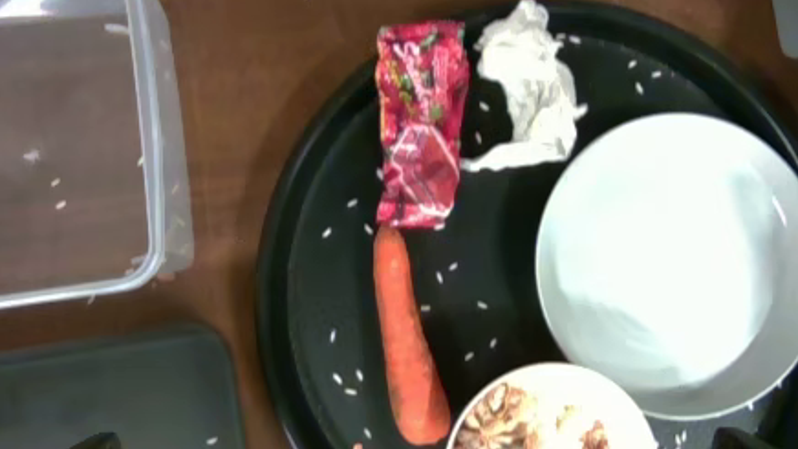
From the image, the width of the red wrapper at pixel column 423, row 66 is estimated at 0.048 metres.
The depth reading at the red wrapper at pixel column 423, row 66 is 0.358 metres.
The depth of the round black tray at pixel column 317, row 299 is 0.361 metres.
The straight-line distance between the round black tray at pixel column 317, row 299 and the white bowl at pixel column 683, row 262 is 0.234 metres.
